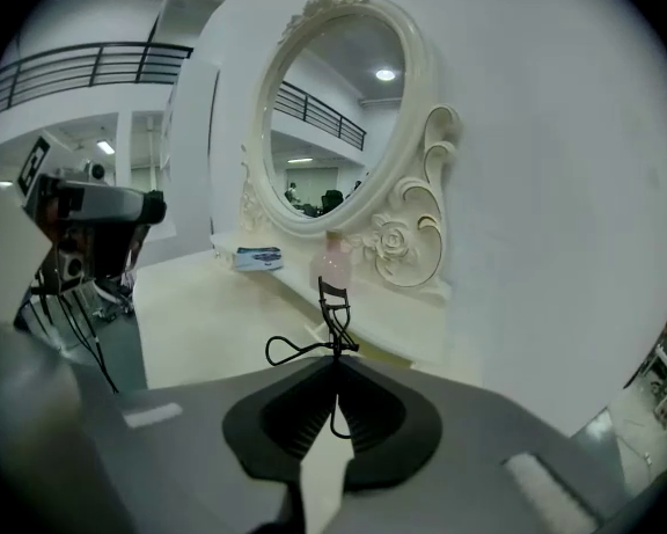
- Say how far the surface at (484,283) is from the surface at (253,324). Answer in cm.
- Approximately 43.4 cm
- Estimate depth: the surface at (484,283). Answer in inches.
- Approximately 9.1 in
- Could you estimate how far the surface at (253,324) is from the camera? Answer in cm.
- Approximately 33.2 cm
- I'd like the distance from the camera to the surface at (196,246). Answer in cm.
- Approximately 100.1 cm
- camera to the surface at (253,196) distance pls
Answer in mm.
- Approximately 531 mm
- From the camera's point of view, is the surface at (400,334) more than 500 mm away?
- No
